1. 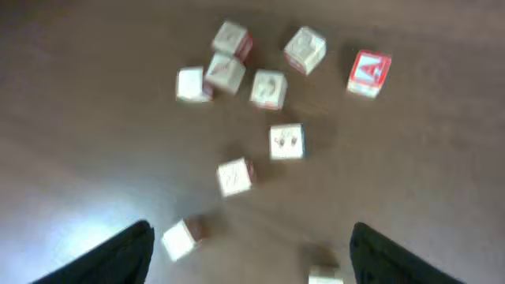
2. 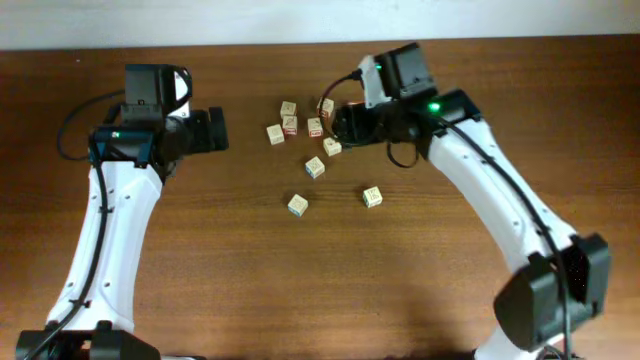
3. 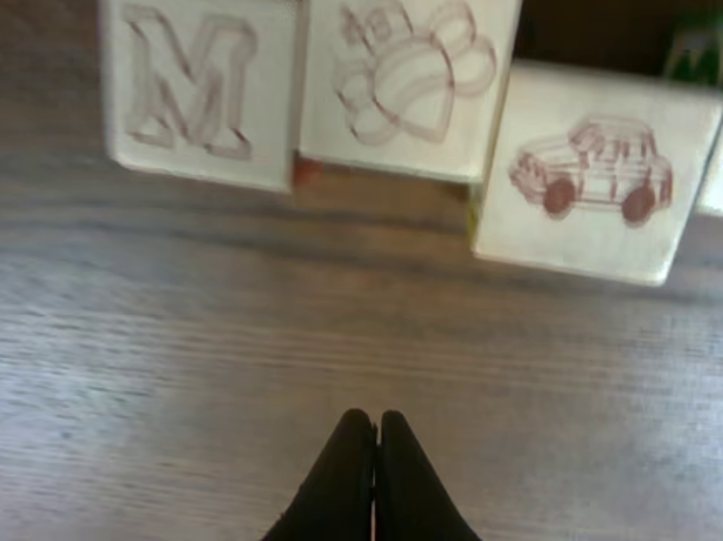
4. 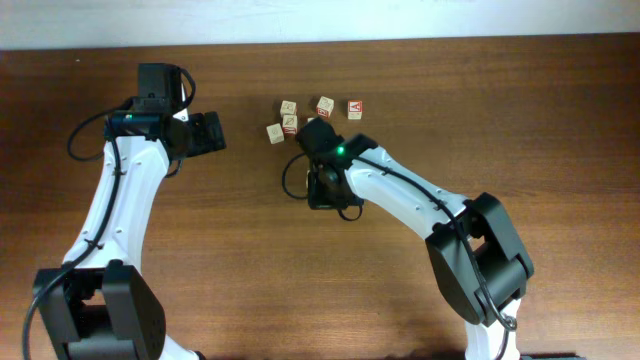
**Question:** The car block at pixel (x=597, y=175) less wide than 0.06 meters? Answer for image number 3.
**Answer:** yes

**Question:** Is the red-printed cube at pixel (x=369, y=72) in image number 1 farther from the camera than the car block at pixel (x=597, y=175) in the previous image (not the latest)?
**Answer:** yes

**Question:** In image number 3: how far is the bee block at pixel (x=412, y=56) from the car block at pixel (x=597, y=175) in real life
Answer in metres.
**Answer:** 0.033 meters

